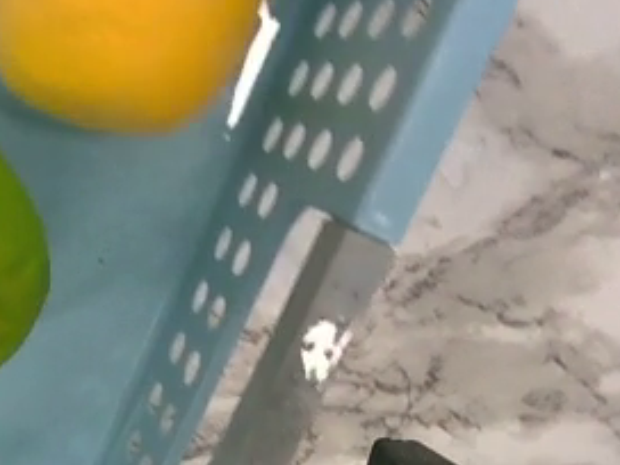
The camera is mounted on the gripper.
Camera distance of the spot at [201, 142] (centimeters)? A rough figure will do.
Maybe 24 cm.

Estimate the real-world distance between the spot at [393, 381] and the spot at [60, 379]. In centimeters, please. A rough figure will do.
Somewhere around 10 cm.

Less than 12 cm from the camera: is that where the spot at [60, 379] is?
No

